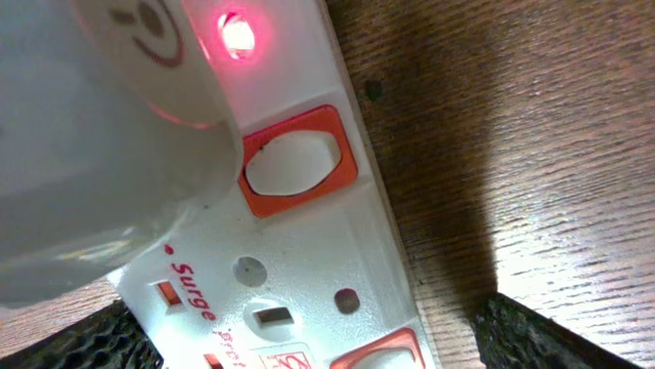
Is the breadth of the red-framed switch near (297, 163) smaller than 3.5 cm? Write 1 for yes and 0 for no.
1
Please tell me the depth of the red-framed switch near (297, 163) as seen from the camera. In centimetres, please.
about 6.0 cm
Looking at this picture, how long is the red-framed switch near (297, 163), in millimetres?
about 22 mm
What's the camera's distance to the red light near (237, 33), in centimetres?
about 5.4 cm
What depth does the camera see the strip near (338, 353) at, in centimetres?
about 7.6 cm
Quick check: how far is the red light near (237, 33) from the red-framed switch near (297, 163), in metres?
about 0.024 m
